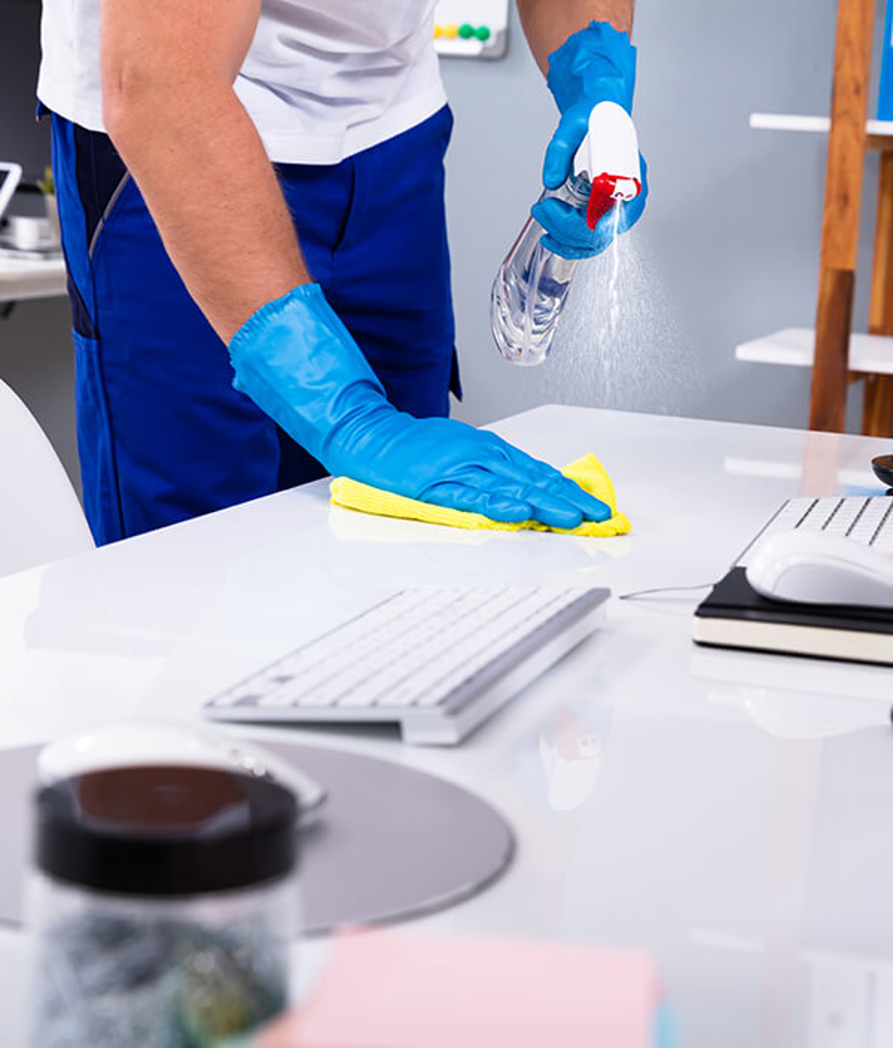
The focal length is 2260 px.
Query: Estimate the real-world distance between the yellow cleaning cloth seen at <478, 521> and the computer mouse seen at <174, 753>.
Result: About 73.3 centimeters.
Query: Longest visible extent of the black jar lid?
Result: About 7.5 centimeters.
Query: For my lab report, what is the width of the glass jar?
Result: About 7.9 centimeters.
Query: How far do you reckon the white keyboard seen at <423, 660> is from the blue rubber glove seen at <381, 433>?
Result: About 50.6 centimeters.
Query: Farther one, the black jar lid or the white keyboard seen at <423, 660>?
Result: The white keyboard.
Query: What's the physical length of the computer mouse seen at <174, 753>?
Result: About 10.4 centimeters.
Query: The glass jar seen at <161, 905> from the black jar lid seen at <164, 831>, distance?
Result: About 2.3 centimeters.
